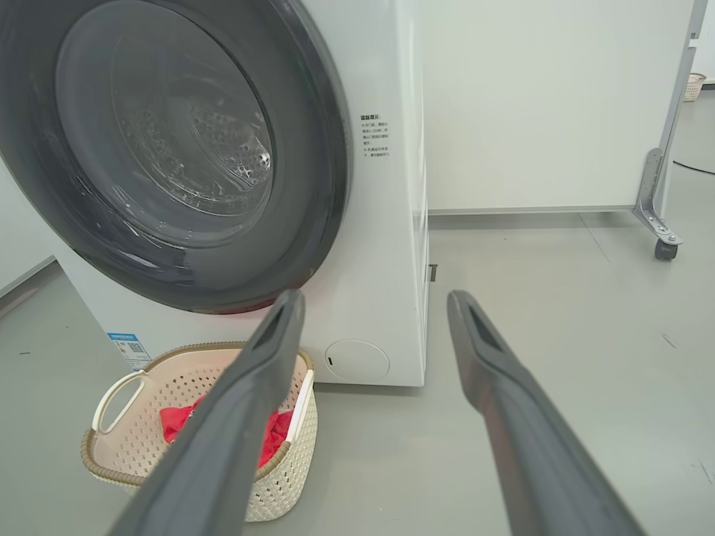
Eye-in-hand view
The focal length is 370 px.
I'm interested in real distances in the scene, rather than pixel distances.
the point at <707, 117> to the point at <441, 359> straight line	2.38 metres
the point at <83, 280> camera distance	0.60 metres
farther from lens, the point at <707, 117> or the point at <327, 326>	The point at <707, 117>
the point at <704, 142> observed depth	1.60 metres
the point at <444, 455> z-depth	0.53 metres
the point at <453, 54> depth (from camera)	0.88 metres
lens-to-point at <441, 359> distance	0.70 metres
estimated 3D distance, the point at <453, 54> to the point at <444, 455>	0.86 metres
